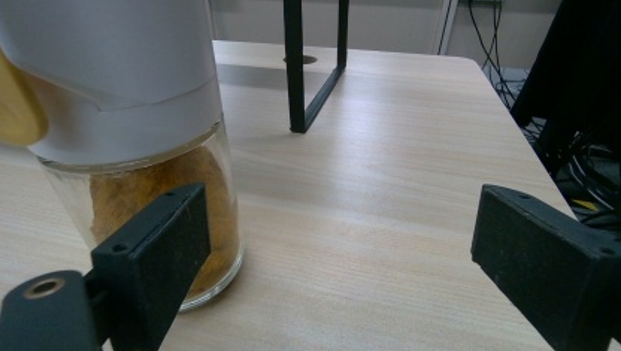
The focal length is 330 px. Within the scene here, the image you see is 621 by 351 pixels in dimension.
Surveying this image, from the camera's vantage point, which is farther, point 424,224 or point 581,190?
point 581,190

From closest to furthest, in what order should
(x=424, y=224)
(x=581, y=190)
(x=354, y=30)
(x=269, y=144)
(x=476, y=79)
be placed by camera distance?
1. (x=424, y=224)
2. (x=269, y=144)
3. (x=476, y=79)
4. (x=581, y=190)
5. (x=354, y=30)

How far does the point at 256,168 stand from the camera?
208 mm

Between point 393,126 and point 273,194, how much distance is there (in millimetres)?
125

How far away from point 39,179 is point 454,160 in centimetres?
26.3

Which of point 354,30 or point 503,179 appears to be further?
point 354,30

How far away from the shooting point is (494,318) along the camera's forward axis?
12.2 cm

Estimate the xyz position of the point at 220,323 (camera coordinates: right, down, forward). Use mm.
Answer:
(-33, 55, 120)

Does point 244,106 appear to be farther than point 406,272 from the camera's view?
Yes

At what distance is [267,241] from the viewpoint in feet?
0.508

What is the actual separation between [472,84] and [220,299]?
331 millimetres

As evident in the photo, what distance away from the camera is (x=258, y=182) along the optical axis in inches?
7.65

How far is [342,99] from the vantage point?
30.3 cm

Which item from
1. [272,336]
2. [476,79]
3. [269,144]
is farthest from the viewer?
[476,79]

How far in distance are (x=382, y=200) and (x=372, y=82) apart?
0.198 m

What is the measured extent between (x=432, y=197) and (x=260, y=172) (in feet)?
0.338

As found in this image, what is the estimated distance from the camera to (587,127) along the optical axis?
0.898 meters

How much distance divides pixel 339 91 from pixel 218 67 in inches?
6.59

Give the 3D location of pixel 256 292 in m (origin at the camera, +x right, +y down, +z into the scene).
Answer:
(-0.022, 0.047, 0.131)

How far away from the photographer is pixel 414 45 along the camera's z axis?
52.43 inches

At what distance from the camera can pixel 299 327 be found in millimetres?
119

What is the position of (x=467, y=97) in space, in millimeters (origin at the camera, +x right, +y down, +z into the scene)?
(151, -74, 310)

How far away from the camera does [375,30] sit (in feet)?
4.408
